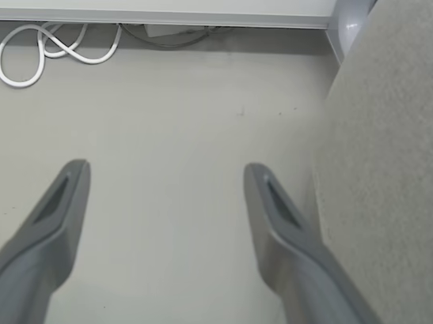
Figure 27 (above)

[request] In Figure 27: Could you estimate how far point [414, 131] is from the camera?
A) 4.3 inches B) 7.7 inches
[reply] B
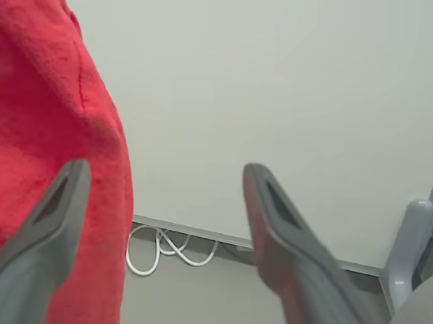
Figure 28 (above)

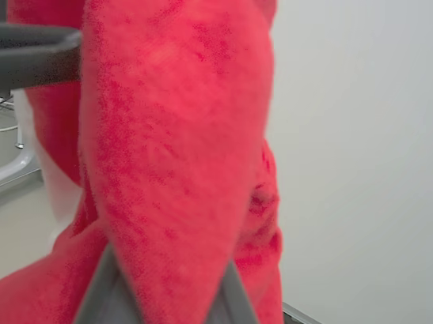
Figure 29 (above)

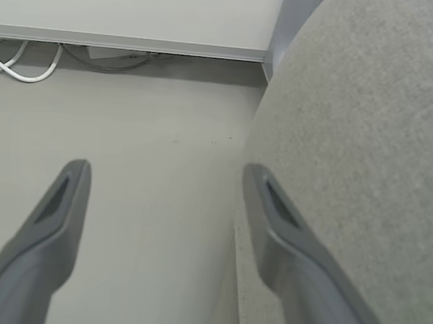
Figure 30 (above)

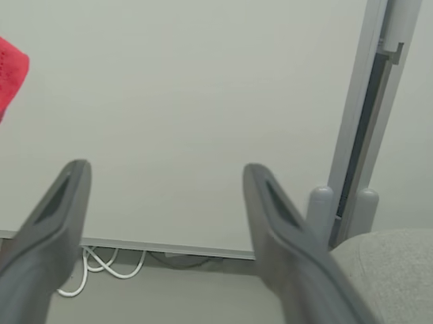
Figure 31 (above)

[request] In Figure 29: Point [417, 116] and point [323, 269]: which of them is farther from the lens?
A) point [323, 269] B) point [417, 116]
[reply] A
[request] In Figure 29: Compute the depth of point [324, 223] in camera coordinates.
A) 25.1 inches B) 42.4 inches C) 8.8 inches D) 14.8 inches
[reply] A
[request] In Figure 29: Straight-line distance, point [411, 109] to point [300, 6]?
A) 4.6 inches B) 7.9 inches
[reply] B
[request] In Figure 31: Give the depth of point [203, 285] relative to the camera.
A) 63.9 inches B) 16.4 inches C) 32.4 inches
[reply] C
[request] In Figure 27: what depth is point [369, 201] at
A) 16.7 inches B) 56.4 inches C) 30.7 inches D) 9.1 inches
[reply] D
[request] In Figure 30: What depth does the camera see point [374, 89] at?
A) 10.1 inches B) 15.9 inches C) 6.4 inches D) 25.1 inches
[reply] C
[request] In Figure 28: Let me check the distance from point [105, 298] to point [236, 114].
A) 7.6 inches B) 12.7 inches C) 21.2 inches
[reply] C
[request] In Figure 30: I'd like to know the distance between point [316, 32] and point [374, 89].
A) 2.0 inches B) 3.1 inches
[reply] B
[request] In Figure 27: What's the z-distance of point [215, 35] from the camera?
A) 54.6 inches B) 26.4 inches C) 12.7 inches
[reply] B
